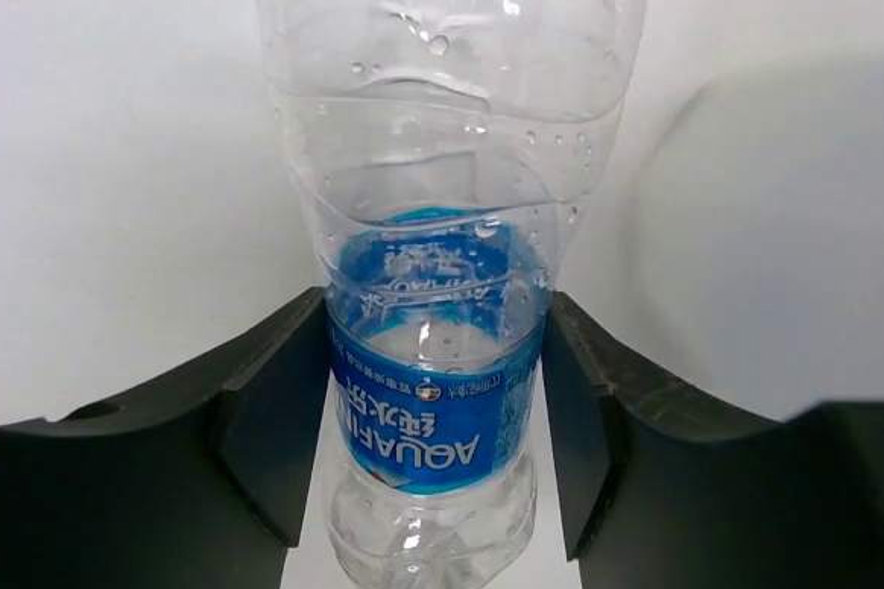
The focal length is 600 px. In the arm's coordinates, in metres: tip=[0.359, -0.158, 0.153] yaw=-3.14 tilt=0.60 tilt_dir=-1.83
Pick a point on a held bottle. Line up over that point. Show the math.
Held bottle: pixel (441, 248)
Going straight down, the gripper lands at: (436, 303)
Offset right in the picture ≈ -0.001 m
Offset up in the picture ≈ 0.020 m
Picture right, in the arm's axes = (cos(yaw), sin(yaw)) = (cos(-3.14), sin(-3.14)) = (-1.000, -0.002)
Picture up, in the arm's axes = (-sin(yaw), cos(yaw)) = (0.002, -1.000)
Move = offset right × picture right + offset up × picture up = -0.001 × (-1.000, -0.002) + 0.020 × (0.002, -1.000) = (0.001, -0.020) m
New position = tip + move = (0.359, -0.158) + (0.001, -0.020) = (0.360, -0.178) m
Distance to move = √(0.001² + (-0.020)²) = 0.02002 m
Lined up before the move (within 0.02 m)? 0.02002 ≥ 0.02, so no
